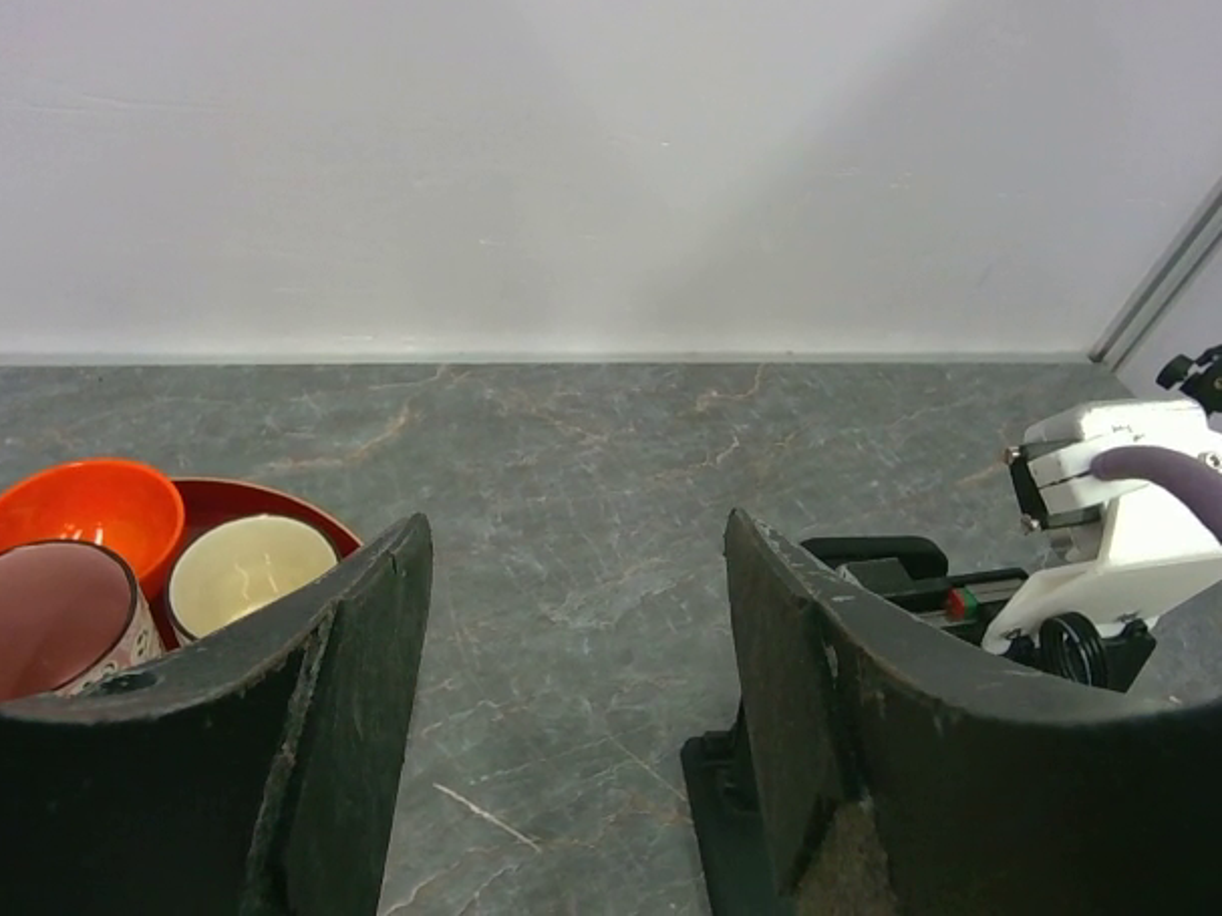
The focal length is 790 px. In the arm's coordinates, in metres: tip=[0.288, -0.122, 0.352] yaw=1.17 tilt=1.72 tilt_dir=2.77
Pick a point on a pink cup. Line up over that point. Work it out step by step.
Pink cup: at (25, 625)
Spot straight below the gripper: below the picture
Error right in the picture ≈ -0.219 m
Error up in the picture ≈ 0.104 m
Picture right, in the arm's axes = (cos(yaw), sin(yaw)) = (cos(1.17), sin(1.17)) = (0.390, 0.921)
Picture up, in the arm's axes = (-sin(yaw), cos(yaw)) = (-0.921, 0.390)
Move = error right * picture right + error up * picture up = -0.219 * (0.390, 0.921) + 0.104 * (-0.921, 0.390) = (-0.181, -0.161) m
Goal = tip + move = (0.288, -0.122) + (-0.181, -0.161) = (0.107, -0.283) m
Distance to move = sqrt((-0.181)^2 + (-0.161)^2) = 0.242 m
Lined up before the move (within 0.02 m)? 0.242 >= 0.02, so no
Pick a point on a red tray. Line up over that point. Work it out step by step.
Red tray: at (250, 498)
Spot straight below the gripper: below the picture
Error right in the picture ≈ -0.185 m
Error up in the picture ≈ 0.272 m
Picture right, in the arm's axes = (cos(yaw), sin(yaw)) = (cos(1.17), sin(1.17)) = (0.390, 0.921)
Picture up, in the arm's axes = (-sin(yaw), cos(yaw)) = (-0.921, 0.390)
Move = error right * picture right + error up * picture up = -0.185 * (0.390, 0.921) + 0.272 * (-0.921, 0.390) = (-0.323, -0.064) m
Goal = tip + move = (0.288, -0.122) + (-0.323, -0.064) = (-0.035, -0.186) m
Distance to move = sqrt((-0.323)^2 + (-0.064)^2) = 0.329 m
Lined up before the move (within 0.02 m)? 0.329 >= 0.02, so no
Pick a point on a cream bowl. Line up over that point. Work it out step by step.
Cream bowl: at (244, 562)
Spot straight below the gripper: below the picture
Error right in the picture ≈ -0.148 m
Error up in the picture ≈ 0.171 m
Picture right, in the arm's axes = (cos(yaw), sin(yaw)) = (cos(1.17), sin(1.17)) = (0.390, 0.921)
Picture up, in the arm's axes = (-sin(yaw), cos(yaw)) = (-0.921, 0.390)
Move = error right * picture right + error up * picture up = -0.148 * (0.390, 0.921) + 0.171 * (-0.921, 0.390) = (-0.215, -0.070) m
Goal = tip + move = (0.288, -0.122) + (-0.215, -0.070) = (0.073, -0.192) m
Distance to move = sqrt((-0.215)^2 + (-0.070)^2) = 0.226 m
Lined up before the move (within 0.02 m)? 0.226 >= 0.02, so no
